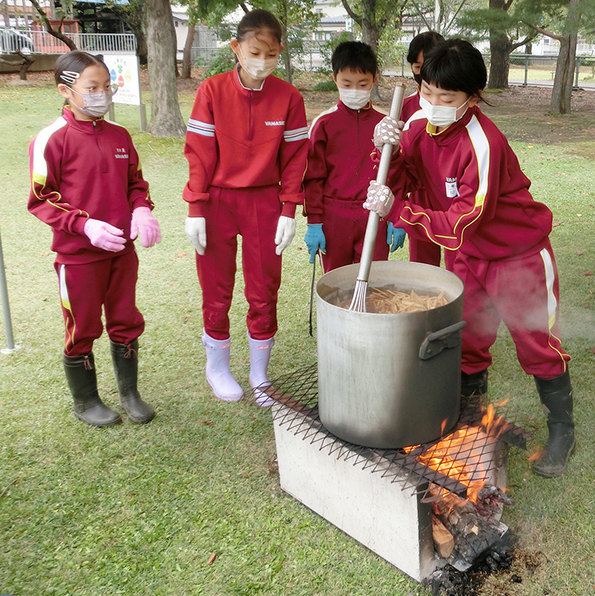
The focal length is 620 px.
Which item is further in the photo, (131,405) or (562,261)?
(562,261)

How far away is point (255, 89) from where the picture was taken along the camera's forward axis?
3.26 m

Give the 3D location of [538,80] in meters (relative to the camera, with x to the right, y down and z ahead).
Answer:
(10.57, -9.56, 27.09)

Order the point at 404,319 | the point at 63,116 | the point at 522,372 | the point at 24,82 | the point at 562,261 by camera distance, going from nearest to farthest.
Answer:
the point at 404,319 < the point at 63,116 < the point at 522,372 < the point at 562,261 < the point at 24,82

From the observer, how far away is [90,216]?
121 inches

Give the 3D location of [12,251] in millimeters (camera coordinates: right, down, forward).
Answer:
(-2928, -477, 6336)

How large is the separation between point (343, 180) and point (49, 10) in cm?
3313

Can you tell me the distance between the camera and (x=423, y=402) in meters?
2.31

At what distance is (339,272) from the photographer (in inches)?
104

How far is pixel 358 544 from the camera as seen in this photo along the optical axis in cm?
262

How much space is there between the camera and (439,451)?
2496mm

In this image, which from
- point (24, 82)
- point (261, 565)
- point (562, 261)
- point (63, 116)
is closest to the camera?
point (261, 565)

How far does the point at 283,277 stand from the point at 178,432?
2617 millimetres

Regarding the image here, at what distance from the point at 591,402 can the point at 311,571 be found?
2.04 meters

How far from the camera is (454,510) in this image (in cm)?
251

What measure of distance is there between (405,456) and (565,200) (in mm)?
6779

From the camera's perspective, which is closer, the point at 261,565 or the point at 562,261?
the point at 261,565

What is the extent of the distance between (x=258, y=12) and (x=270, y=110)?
1.60 feet

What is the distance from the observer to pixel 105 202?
3.11 meters

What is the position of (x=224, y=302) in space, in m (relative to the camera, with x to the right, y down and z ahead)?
(-0.43, 0.03, 3.63)

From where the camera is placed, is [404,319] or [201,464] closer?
[404,319]

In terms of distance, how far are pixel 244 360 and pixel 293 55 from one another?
21058 millimetres

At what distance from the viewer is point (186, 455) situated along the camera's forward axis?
3230 mm
